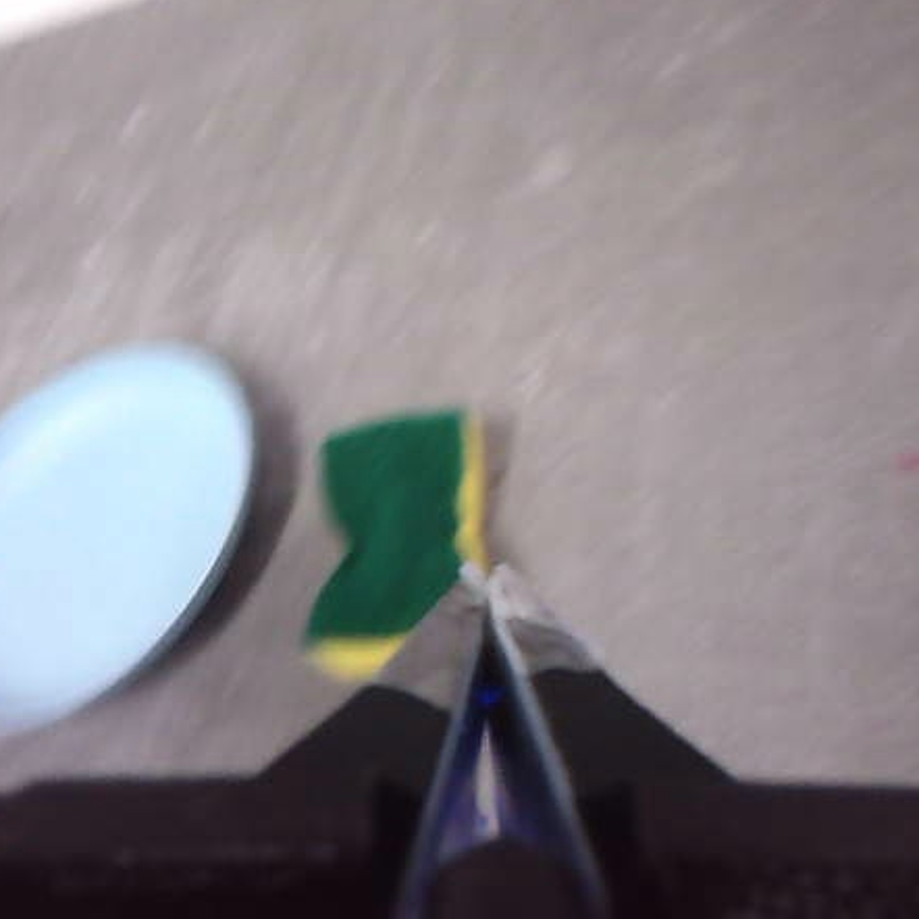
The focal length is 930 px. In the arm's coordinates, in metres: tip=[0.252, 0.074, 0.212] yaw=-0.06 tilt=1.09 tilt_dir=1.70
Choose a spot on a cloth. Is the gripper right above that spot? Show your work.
Cloth: at (400, 535)
Where the gripper would land: (713, 905)
Offset right in the image ≈ -0.095 m
Offset up in the image ≈ 0.126 m
Image right, in the arm's axes = (cos(yaw), sin(yaw)) = (cos(-0.06), sin(-0.06)) = (0.998, -0.060)
Image up, in the arm's axes = (-sin(yaw), cos(yaw)) = (0.060, 0.998)
Move = offset right · image right + offset up · image up = -0.095 · (0.998, -0.060) + 0.126 · (0.060, 0.998) = (-0.087, 0.131) m
New position = tip + move = (0.252, 0.074) + (-0.087, 0.131) = (0.165, 0.205) m
Distance to move = √((-0.087)² + 0.131²) = 0.157 m
Lined up (within 0.02 m)? 0.157 ≥ 0.02, so no
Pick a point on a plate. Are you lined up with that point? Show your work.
Plate: at (73, 531)
Where the gripper would land: (713, 905)
Offset right in the image ≈ -0.288 m
Offset up in the image ≈ 0.185 m
Image right, in the arm's axes = (cos(yaw), sin(yaw)) = (cos(-0.06), sin(-0.06)) = (0.998, -0.060)
Image up, in the arm's axes = (-sin(yaw), cos(yaw)) = (0.060, 0.998)
Move = offset right · image right + offset up · image up = -0.288 · (0.998, -0.060) + 0.185 · (0.060, 0.998) = (-0.276, 0.202) m
New position = tip + move = (0.252, 0.074) + (-0.276, 0.202) = (-0.024, 0.276) m
Distance to move = √((-0.276)² + 0.202²) = 0.342 m
Lined up (within 0.02 m)? 0.342 ≥ 0.02, so no
